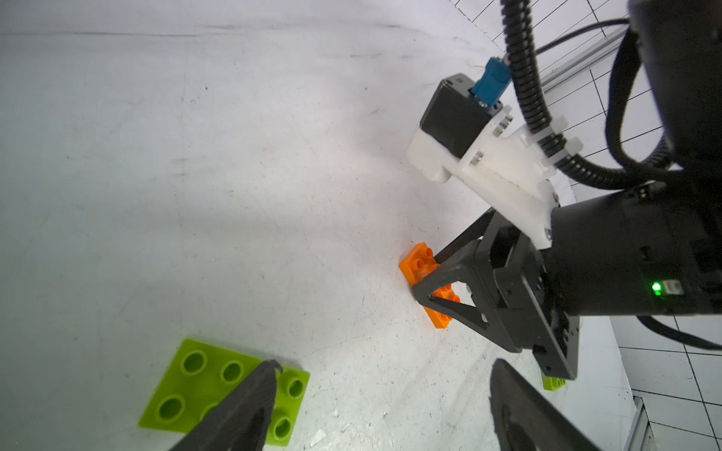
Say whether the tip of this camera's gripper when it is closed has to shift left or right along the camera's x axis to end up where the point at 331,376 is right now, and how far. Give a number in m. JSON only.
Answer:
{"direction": "left", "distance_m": 0.023}

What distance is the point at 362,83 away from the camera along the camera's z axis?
0.236 metres

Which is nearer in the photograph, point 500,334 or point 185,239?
point 185,239

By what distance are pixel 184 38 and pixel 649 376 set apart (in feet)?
2.839

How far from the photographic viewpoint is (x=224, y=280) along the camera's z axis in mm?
132

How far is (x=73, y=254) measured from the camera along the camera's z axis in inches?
4.02

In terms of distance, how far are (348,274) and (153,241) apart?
108mm

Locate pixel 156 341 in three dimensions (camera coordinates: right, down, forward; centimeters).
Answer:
(-9.4, 4.8, 11.1)

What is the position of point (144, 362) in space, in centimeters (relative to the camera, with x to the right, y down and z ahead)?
(-9.6, 5.4, 10.7)

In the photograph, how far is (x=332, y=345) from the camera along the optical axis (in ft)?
0.522

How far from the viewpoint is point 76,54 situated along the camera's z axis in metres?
0.117

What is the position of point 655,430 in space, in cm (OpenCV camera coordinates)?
(56.9, 38.5, 50.3)

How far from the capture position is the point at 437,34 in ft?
1.184

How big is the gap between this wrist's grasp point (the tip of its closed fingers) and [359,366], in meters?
0.081

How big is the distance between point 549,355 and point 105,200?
218 mm

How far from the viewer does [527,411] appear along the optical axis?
0.070 m

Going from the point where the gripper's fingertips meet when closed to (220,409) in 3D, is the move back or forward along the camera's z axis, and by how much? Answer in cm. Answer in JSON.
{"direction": "back", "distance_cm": 2.6}

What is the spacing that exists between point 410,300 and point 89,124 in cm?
21.0

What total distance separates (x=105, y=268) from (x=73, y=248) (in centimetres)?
1.2

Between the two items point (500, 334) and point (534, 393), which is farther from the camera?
point (500, 334)

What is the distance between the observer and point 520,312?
128mm

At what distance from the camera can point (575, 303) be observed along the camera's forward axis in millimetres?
124

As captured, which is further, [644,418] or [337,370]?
[644,418]

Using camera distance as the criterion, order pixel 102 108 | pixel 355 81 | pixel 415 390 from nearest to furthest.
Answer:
pixel 102 108, pixel 415 390, pixel 355 81

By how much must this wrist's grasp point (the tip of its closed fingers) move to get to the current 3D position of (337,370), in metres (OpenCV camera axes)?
(-0.020, 0.034, 0.062)

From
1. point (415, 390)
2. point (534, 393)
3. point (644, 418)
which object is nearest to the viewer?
point (534, 393)

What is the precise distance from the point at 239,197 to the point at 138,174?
0.044 m
